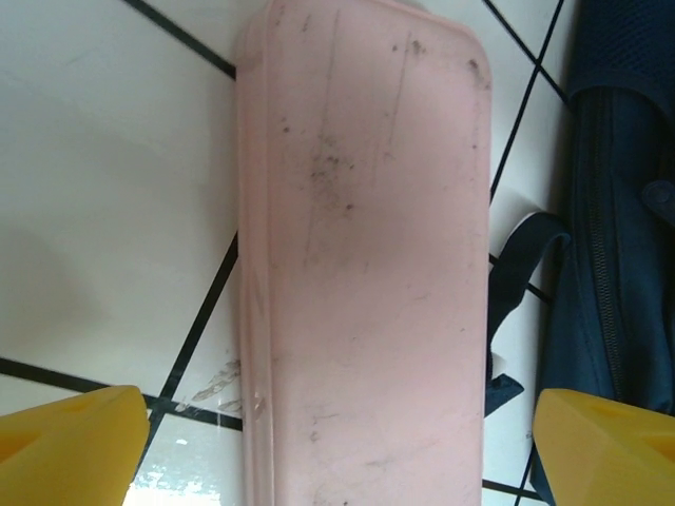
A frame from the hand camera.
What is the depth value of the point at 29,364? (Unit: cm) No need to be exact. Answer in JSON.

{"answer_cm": 10}

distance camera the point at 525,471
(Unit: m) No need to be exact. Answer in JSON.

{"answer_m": 0.22}

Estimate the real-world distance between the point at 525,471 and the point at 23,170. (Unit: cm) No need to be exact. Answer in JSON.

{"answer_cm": 25}

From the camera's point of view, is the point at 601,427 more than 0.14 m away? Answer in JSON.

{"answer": false}

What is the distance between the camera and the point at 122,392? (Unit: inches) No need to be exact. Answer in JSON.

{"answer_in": 3}

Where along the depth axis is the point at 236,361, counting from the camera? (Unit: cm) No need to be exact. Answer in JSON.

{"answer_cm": 13}

